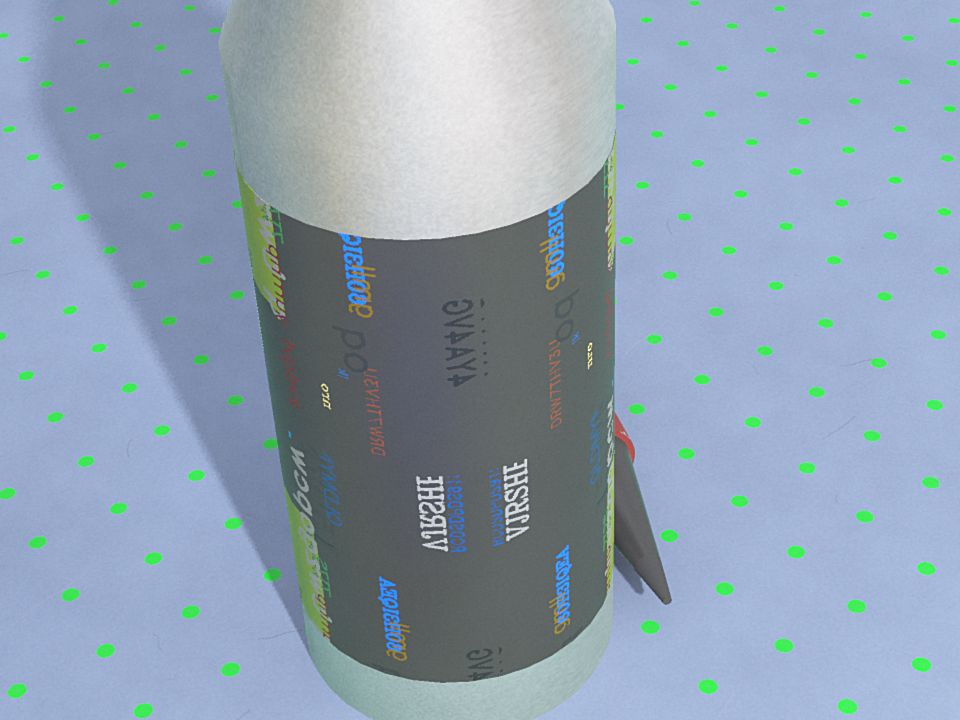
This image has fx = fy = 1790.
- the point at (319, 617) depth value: 33.4 cm
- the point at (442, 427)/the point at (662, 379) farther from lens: the point at (662, 379)
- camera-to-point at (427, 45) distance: 25.1 cm
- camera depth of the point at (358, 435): 29.3 cm
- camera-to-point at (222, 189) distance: 48.6 cm
